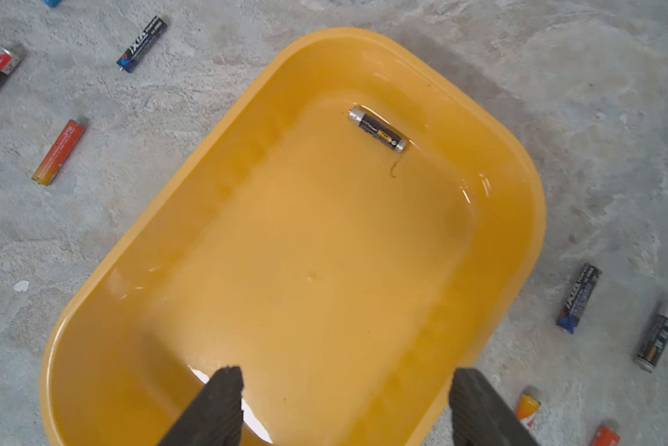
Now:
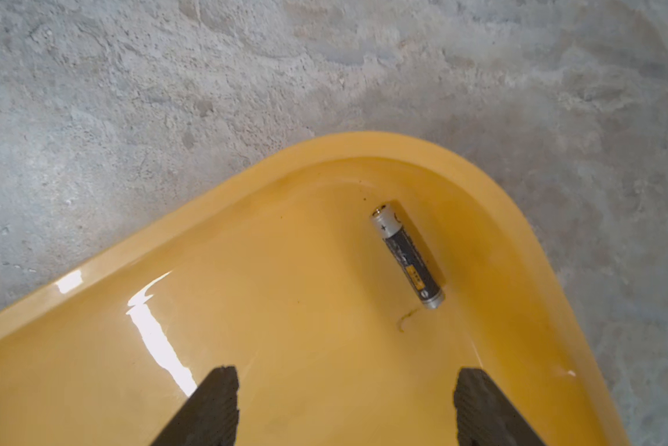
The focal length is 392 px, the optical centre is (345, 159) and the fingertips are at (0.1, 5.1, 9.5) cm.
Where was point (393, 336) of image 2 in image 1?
[389, 181]
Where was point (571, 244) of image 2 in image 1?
[472, 90]
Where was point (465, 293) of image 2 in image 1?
[421, 134]
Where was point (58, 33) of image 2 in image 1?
[158, 98]
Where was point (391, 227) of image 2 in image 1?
[359, 115]
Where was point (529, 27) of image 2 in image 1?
out of view
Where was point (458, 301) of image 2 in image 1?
[419, 141]
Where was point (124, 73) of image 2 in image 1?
[195, 103]
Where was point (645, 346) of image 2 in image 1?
[551, 129]
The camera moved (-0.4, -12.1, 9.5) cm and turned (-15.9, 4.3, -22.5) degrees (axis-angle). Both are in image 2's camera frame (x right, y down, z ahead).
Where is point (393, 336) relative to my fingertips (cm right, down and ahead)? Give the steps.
Same point in image 1: (389, 181)
Lens distortion: small
Corrected for the turn = (389, 181) rotated by (15.9, -4.3, 22.5) degrees = (370, 84)
Disparity in y = 84 - 336 = -252 px
Pixels from centre = 84 - 159 = -75 px
Depth = (focal length × move down - pixels from centre × move ahead) / disparity = (392 × (-12.1) - (-75) × 9.5) / (-252) = (-4743.2 - (-712.5)) / (-252) = -4030.7 / (-252) = 16.0 cm
Right of the camera ≈ 1.9 cm
Down from the camera ≈ 6.7 cm
From the fingertips = (right, down, depth) - fingertips = (1.9, 6.7, 16.0) - (0.1, 5.1, 9.5) = (1.8, 1.6, 6.5) cm
Would closing now pinch that exact spot? no
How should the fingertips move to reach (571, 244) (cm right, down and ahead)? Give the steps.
Same point in image 1: (472, 90)
Lens distortion: small
Corrected for the turn = (472, 90) rotated by (15.9, -4.3, 22.5) degrees = (488, 28)
Disparity in y = 28 - 244 = -216 px
Pixels from centre = 28 - 159 = -131 px
Depth = (focal length × move down - pixels from centre × move ahead) / disparity = (392 × (-12.1) - (-131) × 9.5) / (-216) = (-4743.2 - (-1244.5)) / (-216) = -3498.7 / (-216) = 16.2 cm
Right of the camera ≈ 9.4 cm
Down from the camera ≈ 3.3 cm
From the fingertips = (right, down, depth) - fingertips = (9.4, 3.3, 16.2) - (0.1, 5.1, 9.5) = (9.3, -1.8, 6.7) cm
Would closing now pinch that exact spot? no
